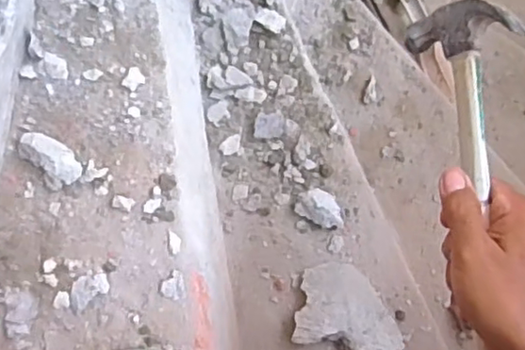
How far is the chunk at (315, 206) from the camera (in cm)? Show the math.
Opposite edges: (295, 202), (343, 226)
Physical size ≈ 6.3 cm
Size in the image = √((343 - 295)² + (226 - 202)²) = 54 px
Focal length ≈ 630 px
Depth = focal length × physical size / size in the image = 630 × 6.3 / 54 = 73.5 cm
